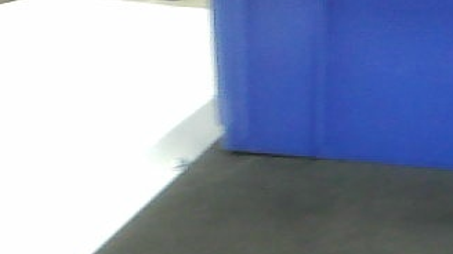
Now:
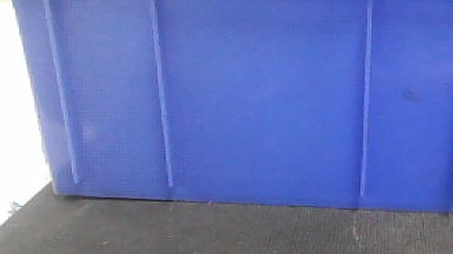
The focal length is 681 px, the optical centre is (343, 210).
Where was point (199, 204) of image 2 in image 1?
[341, 162]
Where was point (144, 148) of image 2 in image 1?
[300, 112]
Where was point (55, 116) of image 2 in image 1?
[233, 84]
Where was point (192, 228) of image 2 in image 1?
[338, 178]
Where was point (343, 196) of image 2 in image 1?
out of view
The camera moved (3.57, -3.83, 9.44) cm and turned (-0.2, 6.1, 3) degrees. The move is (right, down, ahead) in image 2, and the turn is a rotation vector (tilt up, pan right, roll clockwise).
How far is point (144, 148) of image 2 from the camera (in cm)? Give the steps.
Same point in image 1: (300, 112)
Lens distortion: small
Corrected for the turn = (300, 112) rotated by (0.2, -6.1, -3) degrees = (221, 113)
Disparity in x = 221 - 144 = 77 px
Pixels from centre = 221 - 343 = -122 px
Depth = (focal length · move right - pixels from centre · move ahead) / disparity = (681 · 3.57 - (-122) · 9.44) / 77 = (2431.17 - (-1151.68)) / 77 = 3582.85 / 77 = 46.5 cm
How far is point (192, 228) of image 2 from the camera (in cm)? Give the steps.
Same point in image 1: (338, 178)
Lens distortion: small
Corrected for the turn = (338, 178) rotated by (0.2, -6.1, -3) degrees = (263, 178)
Disparity in x = 263 - 192 = 71 px
Pixels from centre = 263 - 343 = -80 px
Depth = (focal length · move right - pixels from centre · move ahead) / disparity = (681 · 3.57 - (-80) · 9.44) / 71 = (2431.17 - (-755.2)) / 71 = 3186.37 / 71 = 44.9 cm
